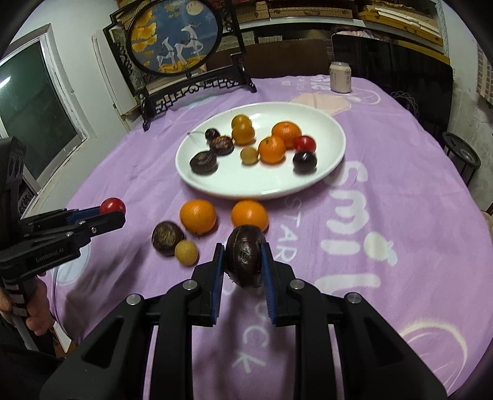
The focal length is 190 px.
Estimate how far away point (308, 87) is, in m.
0.483
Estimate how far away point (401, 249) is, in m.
0.136
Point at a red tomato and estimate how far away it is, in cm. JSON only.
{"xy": [303, 143], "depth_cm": 23.2}
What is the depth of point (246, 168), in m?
0.261
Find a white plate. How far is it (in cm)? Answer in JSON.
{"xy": [233, 179], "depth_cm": 25.1}
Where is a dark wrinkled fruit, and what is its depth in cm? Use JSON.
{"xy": [243, 258], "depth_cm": 11.2}
